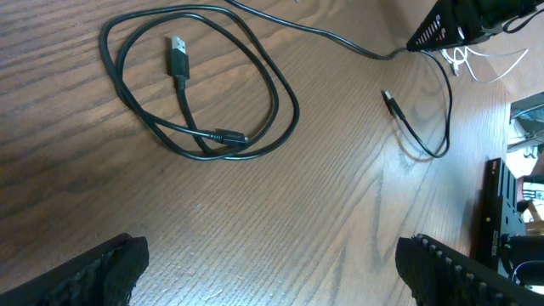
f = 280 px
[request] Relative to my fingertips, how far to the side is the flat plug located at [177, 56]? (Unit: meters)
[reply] 0.075 left
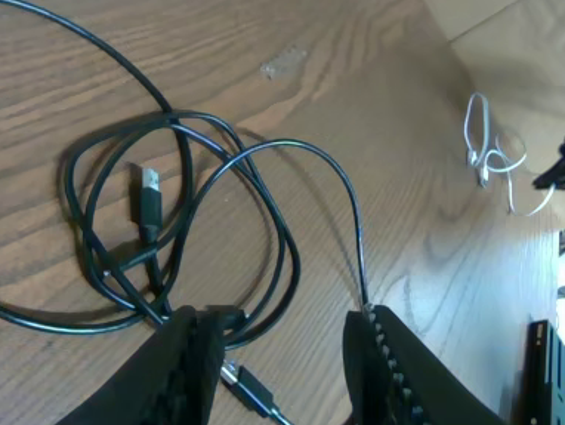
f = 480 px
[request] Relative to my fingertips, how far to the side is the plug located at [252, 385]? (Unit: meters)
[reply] 0.017 left
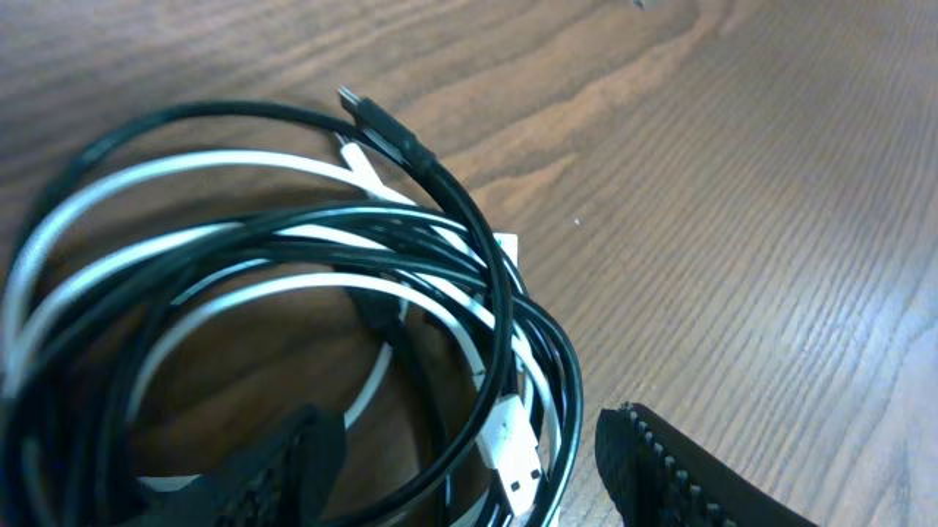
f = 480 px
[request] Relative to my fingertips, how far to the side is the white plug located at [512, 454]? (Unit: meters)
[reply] 0.010 right
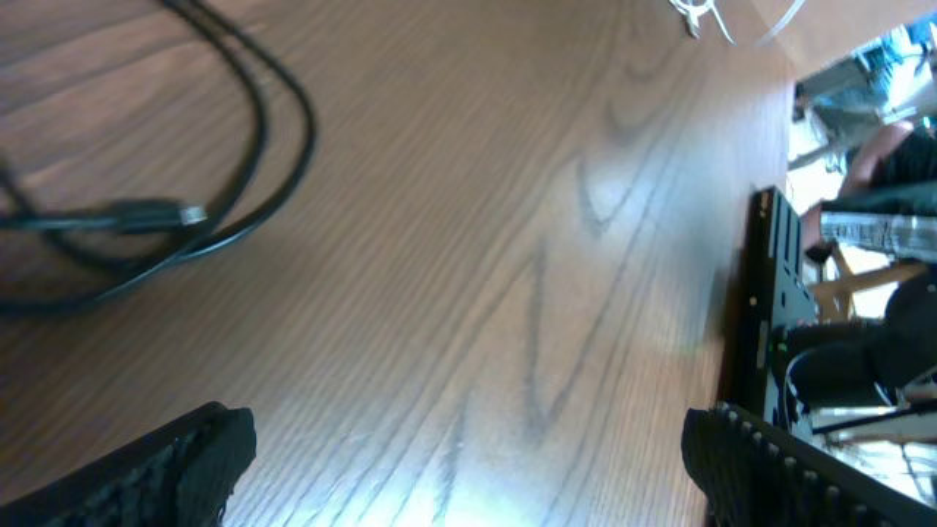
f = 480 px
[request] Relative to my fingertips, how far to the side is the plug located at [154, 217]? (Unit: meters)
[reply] 0.110 left
